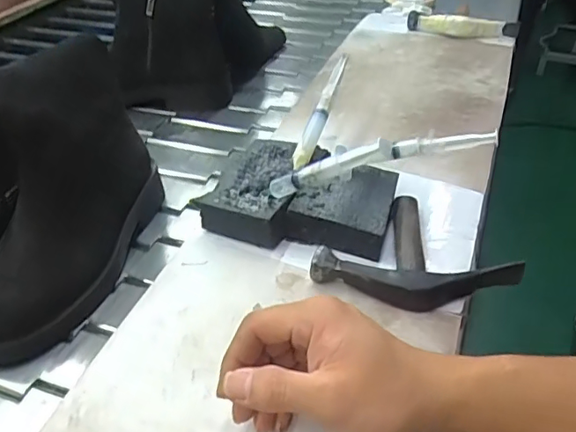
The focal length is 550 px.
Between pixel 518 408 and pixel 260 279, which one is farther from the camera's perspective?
pixel 260 279

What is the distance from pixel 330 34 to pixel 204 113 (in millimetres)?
379

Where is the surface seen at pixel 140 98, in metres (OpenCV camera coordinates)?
(-0.218, -0.173, 0.825)

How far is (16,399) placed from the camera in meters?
0.443

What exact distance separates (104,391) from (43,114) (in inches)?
9.69

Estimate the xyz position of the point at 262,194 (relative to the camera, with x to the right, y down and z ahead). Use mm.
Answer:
(-24, -20, 501)

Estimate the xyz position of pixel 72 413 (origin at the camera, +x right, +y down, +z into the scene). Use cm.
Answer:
(-14.5, 13.3, 36.6)

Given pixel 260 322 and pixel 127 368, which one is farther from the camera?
pixel 127 368

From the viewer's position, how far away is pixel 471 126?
2.180 ft

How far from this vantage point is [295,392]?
0.958 ft

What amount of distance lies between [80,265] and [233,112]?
0.388m

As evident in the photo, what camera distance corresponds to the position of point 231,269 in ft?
1.543

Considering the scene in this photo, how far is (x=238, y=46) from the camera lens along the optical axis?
0.880 m

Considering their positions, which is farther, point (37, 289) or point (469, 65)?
point (469, 65)

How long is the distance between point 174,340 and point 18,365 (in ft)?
0.528

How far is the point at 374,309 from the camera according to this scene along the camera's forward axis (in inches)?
16.85

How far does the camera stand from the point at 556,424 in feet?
0.984

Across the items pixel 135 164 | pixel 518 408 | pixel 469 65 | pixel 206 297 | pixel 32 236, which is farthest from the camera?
pixel 469 65

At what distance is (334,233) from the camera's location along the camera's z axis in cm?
47.1

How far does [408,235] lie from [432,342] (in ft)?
0.329

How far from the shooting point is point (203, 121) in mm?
807

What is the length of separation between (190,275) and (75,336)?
0.128 m

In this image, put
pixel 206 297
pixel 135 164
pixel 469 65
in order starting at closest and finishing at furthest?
pixel 206 297
pixel 135 164
pixel 469 65
